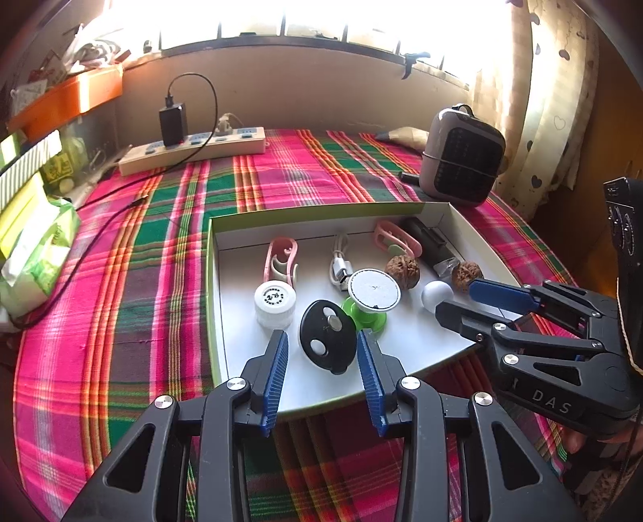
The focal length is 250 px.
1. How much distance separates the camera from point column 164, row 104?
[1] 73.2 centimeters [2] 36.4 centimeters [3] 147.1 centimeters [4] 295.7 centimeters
[2]
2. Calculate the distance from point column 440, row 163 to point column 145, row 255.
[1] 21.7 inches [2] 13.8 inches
[2]
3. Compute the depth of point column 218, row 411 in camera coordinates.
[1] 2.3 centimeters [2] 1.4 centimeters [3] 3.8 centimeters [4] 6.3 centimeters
[4]
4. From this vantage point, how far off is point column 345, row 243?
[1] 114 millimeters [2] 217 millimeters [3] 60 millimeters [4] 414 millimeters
[2]
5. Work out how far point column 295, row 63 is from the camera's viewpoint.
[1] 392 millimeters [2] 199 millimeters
[1]
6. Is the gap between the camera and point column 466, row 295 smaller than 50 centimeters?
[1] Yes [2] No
[1]
